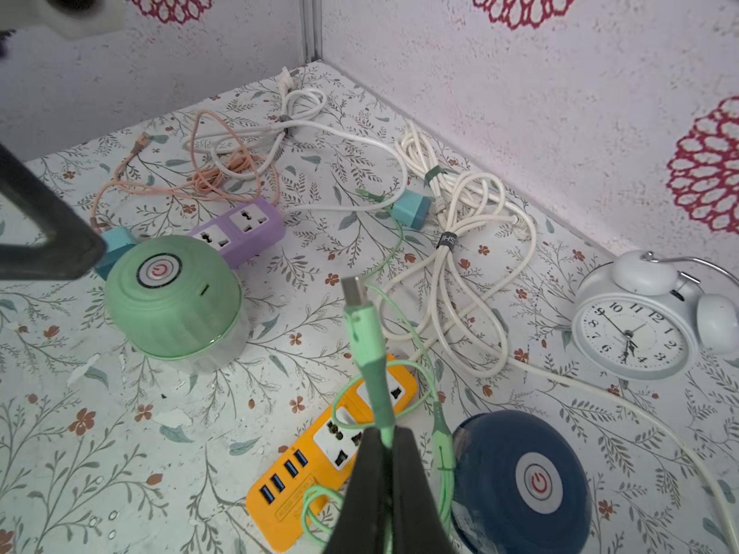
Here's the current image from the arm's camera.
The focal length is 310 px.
Query: How do the spot at <409, 160> and the spot at <253, 292> compare, which is closer to the camera?
Result: spot at <253, 292>
Query: Compared with the spot at <172, 93>, is the spot at <535, 475> closer to the camera?
Result: yes
Query: Estimate the camera's range to the spot at <414, 196>. I need it in centimeters. Number only.
Result: 42.9
Query: I'm wondering how far the spot at <440, 101> is from the spot at <409, 160>. I need it in centimeters. Number only.
Result: 15.8
Query: Please compute the straight-line distance between the spot at <554, 310> and the spot at <535, 475>. I need it in centimeters. Number only.
Result: 25.1
Query: Which is at a greater distance from the camera, the spot at <554, 310> or the spot at <440, 101>?
Result: spot at <440, 101>
Query: Kindly provide the distance between the spot at <172, 93> and the spot at <414, 196>. I need it in centimeters. Number only.
Result: 47.7
